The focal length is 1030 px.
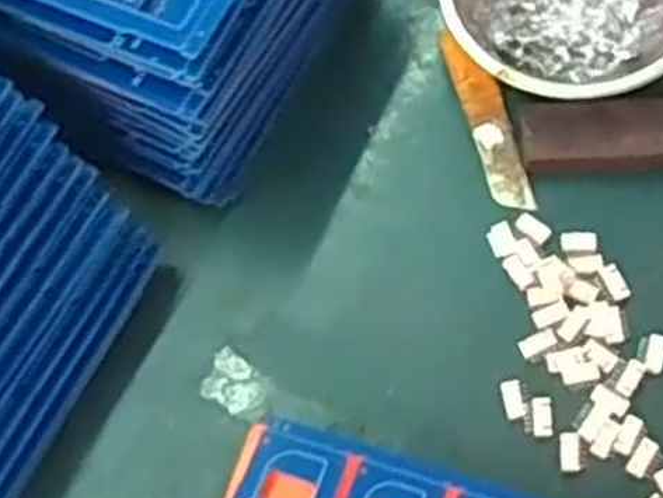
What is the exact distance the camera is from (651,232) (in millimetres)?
460

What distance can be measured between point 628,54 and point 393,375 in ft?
0.643

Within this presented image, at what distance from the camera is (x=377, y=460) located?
416mm

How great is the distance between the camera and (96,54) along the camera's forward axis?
1.340 ft

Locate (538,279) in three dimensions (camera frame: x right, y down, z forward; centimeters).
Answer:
(9.2, 1.4, 45.2)

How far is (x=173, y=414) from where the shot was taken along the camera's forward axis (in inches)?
18.32

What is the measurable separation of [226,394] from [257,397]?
15mm

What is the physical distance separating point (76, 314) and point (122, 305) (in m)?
0.025

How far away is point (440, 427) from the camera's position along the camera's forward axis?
1.452ft

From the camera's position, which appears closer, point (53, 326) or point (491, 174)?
point (53, 326)

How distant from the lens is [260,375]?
1.532 feet

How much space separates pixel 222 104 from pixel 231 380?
12.2cm

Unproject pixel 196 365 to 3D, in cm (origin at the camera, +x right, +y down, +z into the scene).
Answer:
(-5.8, 5.1, 47.7)

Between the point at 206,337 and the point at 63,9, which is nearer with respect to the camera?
the point at 63,9

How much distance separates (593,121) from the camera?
47.3cm

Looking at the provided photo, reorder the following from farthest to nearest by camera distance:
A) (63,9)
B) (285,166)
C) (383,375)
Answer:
(285,166) → (383,375) → (63,9)

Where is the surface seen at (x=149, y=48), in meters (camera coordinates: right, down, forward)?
(-0.067, -0.076, 0.400)

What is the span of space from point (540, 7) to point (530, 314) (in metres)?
0.161

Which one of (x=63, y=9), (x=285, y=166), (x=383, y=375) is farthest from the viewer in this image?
(x=285, y=166)

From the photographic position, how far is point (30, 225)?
410mm

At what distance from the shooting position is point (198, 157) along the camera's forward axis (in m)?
0.454

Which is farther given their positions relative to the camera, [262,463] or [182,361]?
[182,361]

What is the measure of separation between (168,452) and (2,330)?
0.293 ft
